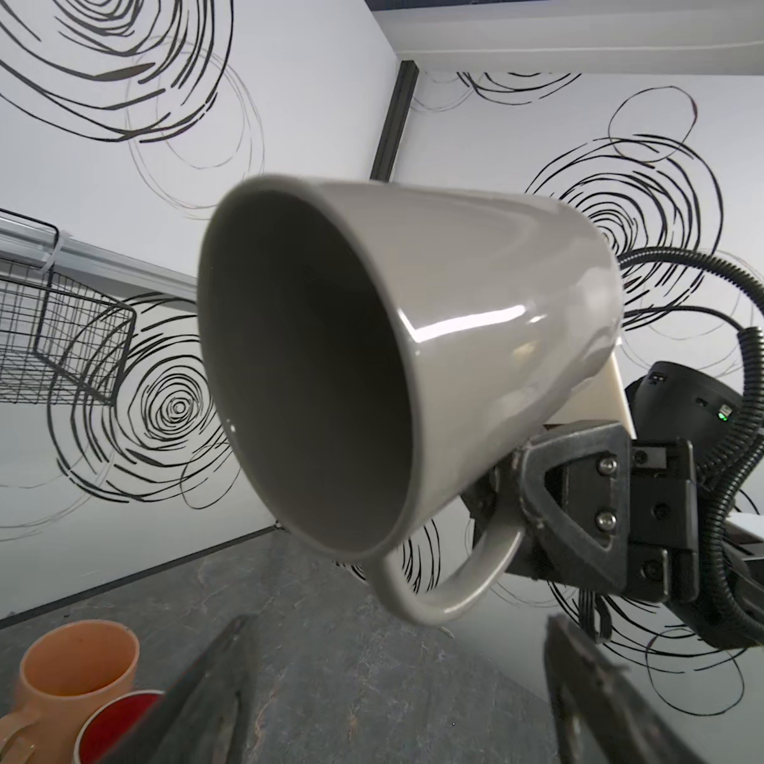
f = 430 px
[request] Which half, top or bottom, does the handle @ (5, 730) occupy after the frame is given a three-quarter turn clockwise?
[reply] bottom
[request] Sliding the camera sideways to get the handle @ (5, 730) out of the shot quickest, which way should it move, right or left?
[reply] right
